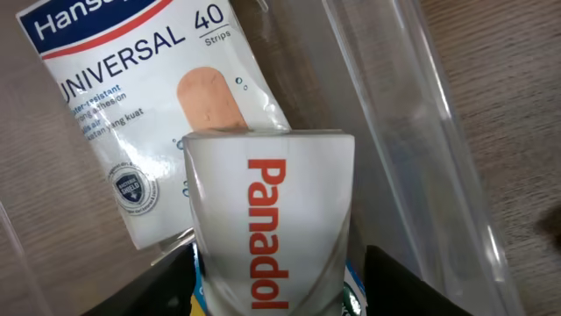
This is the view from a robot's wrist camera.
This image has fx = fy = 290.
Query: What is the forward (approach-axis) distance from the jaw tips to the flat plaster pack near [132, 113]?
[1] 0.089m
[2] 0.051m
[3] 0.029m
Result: [3] 0.029m
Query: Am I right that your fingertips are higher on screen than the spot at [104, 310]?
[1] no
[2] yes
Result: [2] yes
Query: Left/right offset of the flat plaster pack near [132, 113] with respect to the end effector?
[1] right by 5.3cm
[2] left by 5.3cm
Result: [2] left by 5.3cm
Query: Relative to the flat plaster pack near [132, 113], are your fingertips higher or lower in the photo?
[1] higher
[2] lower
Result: [2] lower
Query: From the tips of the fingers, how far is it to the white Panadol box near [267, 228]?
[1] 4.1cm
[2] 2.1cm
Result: [2] 2.1cm
